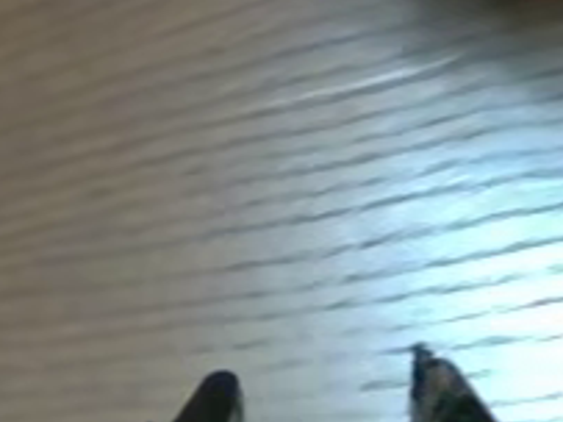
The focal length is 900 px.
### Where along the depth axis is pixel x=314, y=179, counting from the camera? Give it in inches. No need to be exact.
Approximately 6 inches.

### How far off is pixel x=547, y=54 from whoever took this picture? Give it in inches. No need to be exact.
That's 5 inches.

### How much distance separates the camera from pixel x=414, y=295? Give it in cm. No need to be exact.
It's roughly 15 centimeters from the lens.

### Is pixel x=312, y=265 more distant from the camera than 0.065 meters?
yes

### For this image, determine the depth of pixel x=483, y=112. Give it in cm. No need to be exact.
Maybe 13 centimeters.

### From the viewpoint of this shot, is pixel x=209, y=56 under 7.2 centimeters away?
no

